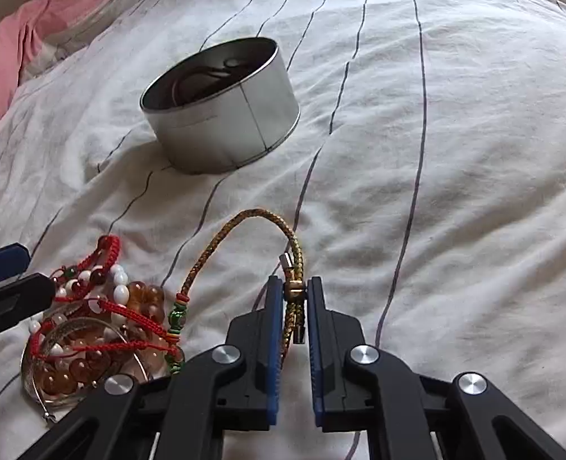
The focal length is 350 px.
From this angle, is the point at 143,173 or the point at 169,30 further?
the point at 169,30

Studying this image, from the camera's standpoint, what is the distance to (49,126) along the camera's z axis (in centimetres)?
29.3

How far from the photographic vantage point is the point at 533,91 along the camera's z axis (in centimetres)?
16.3

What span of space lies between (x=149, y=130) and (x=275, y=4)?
0.281 meters

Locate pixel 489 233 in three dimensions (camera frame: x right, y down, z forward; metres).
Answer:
(0.090, 0.003, 0.133)

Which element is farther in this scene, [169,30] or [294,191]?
[169,30]

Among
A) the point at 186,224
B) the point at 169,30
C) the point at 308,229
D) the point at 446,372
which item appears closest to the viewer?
the point at 446,372

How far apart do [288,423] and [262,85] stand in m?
0.167

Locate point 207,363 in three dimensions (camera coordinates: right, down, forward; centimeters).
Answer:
(-1.7, 3.1, 7.4)

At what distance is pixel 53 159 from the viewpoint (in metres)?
0.250

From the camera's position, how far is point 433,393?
0.223ft

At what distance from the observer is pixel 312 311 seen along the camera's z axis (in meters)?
0.102

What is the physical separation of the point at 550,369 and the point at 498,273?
0.047 m

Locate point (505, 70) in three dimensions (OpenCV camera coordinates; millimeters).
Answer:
(151, -106, 181)

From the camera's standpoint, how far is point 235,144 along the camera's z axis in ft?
0.634

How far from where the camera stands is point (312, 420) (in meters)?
0.111

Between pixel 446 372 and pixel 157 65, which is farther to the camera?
pixel 157 65

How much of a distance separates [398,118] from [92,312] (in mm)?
192

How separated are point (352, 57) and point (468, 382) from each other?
244 millimetres

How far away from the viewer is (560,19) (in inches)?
10.33

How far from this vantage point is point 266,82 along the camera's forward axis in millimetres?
183

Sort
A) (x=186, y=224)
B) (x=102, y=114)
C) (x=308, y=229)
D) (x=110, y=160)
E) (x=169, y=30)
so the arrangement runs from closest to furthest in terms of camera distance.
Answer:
(x=308, y=229) → (x=186, y=224) → (x=110, y=160) → (x=102, y=114) → (x=169, y=30)

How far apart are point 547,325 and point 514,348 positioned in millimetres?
17
